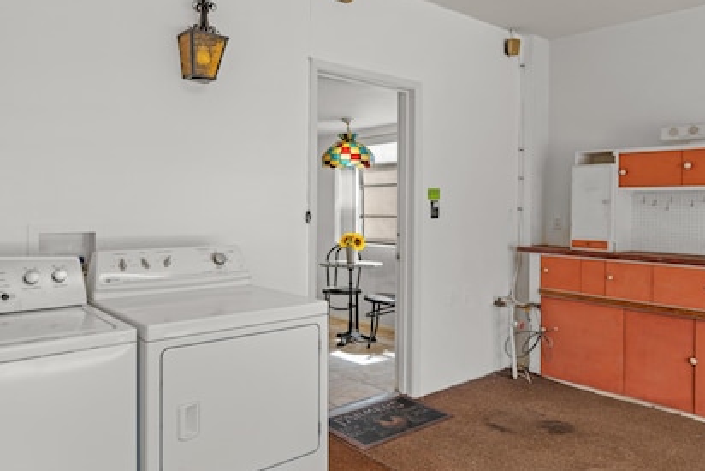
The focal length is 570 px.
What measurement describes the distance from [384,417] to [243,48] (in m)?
2.24

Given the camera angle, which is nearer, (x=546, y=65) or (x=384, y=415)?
(x=384, y=415)

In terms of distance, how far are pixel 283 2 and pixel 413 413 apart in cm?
250

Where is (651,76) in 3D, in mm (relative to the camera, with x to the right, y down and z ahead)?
(2143, -1147, 4090)

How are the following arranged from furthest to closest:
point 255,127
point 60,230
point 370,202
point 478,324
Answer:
point 370,202, point 478,324, point 255,127, point 60,230

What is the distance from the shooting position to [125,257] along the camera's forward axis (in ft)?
7.47

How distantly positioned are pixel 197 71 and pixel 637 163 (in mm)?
2941

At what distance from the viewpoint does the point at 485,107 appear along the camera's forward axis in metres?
4.19

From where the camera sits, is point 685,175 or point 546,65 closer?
point 685,175

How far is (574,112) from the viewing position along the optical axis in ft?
14.9

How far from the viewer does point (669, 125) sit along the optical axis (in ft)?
13.1

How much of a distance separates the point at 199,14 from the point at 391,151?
463 cm

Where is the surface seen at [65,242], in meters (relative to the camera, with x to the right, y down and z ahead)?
(-1.18, 0.03, 2.34)

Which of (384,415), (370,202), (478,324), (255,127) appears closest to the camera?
(255,127)

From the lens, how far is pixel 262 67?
290 cm

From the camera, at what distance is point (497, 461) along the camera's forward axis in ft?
9.64

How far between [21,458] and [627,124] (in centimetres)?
422

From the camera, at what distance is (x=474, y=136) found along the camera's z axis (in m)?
4.13

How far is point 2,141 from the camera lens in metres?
2.16

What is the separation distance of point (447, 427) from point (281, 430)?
1.59 meters

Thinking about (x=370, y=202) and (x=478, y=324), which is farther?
(x=370, y=202)

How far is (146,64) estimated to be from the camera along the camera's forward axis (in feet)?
8.19

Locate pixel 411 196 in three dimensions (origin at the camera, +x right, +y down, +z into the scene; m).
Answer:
(0.39, -0.26, 3.74)
